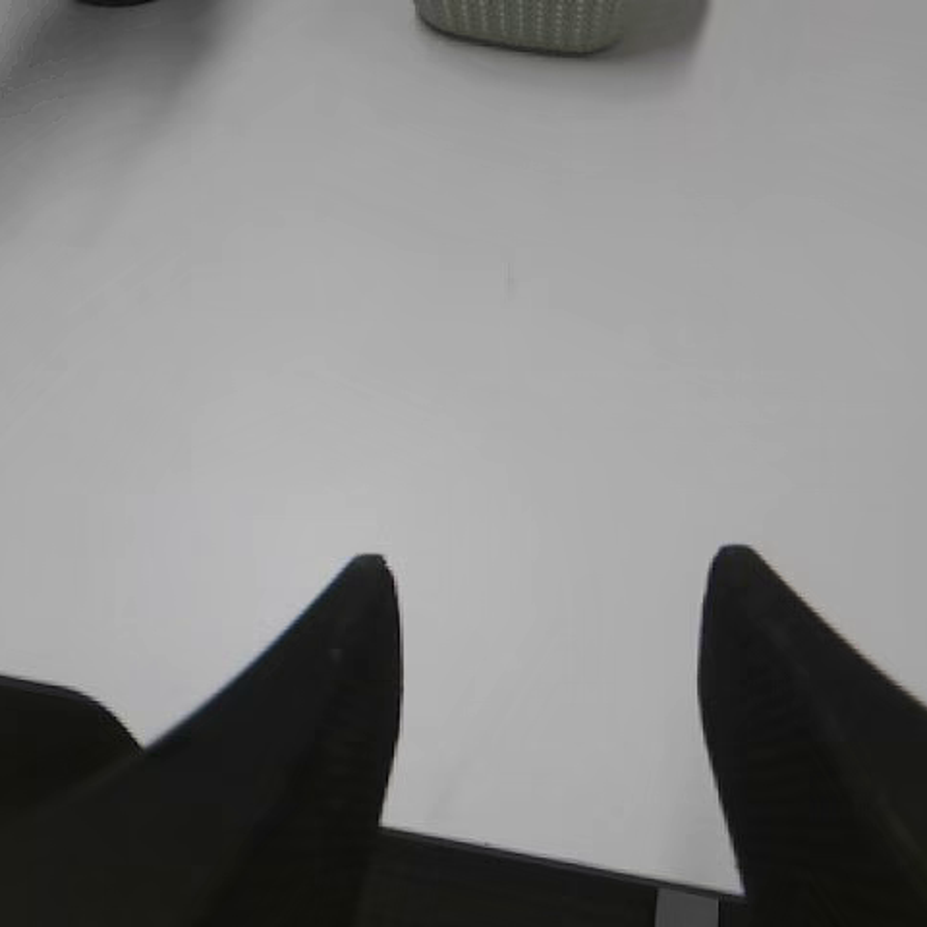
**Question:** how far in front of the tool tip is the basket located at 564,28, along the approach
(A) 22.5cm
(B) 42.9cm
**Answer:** B

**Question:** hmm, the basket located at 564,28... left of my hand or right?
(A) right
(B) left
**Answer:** A

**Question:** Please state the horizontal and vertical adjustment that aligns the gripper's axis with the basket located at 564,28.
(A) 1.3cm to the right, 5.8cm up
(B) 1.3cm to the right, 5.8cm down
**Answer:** A

